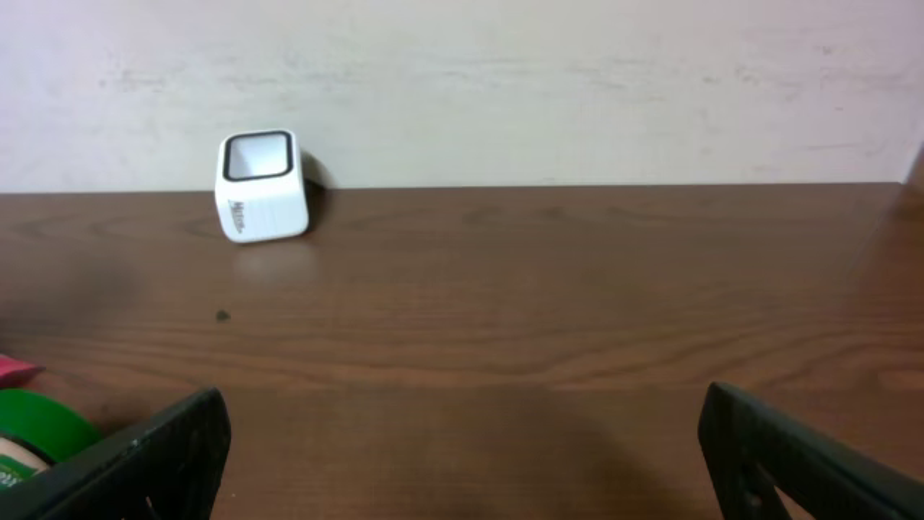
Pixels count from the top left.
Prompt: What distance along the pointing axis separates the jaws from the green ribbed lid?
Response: 10.3cm.

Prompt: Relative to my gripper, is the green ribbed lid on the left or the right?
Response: Left.

